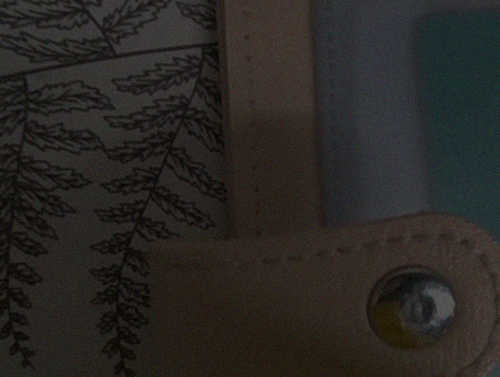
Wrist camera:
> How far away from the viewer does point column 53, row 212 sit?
About 84 mm.
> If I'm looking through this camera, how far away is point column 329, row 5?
About 90 mm.
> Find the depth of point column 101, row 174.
About 86 mm.
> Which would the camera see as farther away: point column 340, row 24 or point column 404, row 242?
Point column 340, row 24.
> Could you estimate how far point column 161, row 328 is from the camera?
About 74 mm.
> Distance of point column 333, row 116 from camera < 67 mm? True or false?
False.
